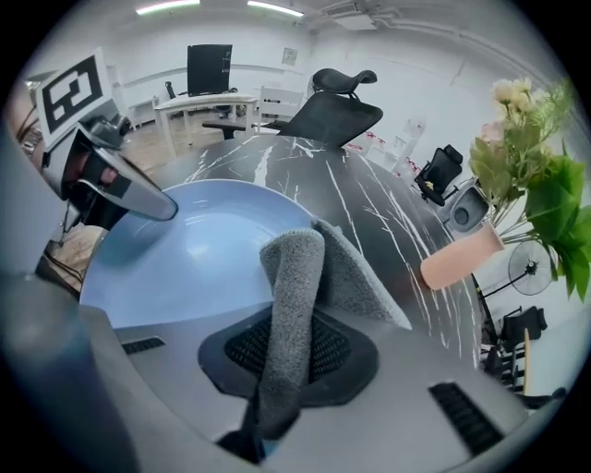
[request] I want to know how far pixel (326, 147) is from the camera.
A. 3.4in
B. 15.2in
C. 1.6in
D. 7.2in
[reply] B
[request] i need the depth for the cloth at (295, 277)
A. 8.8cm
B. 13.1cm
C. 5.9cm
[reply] A
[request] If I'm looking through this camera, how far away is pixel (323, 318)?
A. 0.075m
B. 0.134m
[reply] A
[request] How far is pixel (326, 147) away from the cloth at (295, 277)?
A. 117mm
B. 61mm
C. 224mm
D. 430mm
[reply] D
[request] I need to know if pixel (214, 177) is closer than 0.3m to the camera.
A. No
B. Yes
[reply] B
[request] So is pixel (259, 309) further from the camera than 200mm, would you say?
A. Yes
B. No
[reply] B
